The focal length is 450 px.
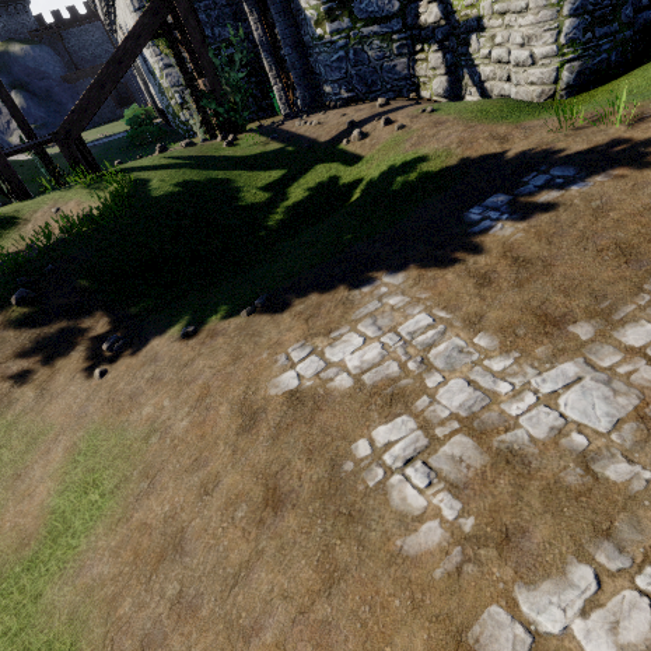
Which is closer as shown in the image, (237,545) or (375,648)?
(375,648)

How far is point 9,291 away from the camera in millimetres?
8011

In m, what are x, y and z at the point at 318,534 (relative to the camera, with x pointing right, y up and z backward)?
(-0.03, -1.40, -3.13)

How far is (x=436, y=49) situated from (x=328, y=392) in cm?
1164

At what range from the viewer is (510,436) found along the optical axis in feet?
10.3

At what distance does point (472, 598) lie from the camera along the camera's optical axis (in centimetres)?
246

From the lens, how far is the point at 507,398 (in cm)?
341

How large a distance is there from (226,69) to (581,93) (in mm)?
9920

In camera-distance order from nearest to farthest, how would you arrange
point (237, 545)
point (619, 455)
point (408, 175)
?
point (619, 455) < point (237, 545) < point (408, 175)

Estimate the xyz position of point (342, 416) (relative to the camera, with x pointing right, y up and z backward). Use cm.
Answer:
(16, -77, -391)

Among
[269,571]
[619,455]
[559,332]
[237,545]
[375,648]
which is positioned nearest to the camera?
[375,648]

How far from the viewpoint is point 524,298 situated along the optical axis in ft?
13.8

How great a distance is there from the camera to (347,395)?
408 centimetres

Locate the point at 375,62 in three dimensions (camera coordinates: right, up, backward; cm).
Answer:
(156, 805, -1311)

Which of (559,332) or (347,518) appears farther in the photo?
(559,332)

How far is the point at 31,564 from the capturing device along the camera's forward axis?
4121 millimetres

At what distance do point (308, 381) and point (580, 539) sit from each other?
8.55 feet

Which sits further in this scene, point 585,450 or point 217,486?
point 217,486

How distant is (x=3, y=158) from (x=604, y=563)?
1537cm

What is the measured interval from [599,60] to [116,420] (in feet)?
33.9

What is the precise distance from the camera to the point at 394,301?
4.95 metres

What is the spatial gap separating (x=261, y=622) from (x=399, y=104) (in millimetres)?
11381

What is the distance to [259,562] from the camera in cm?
317
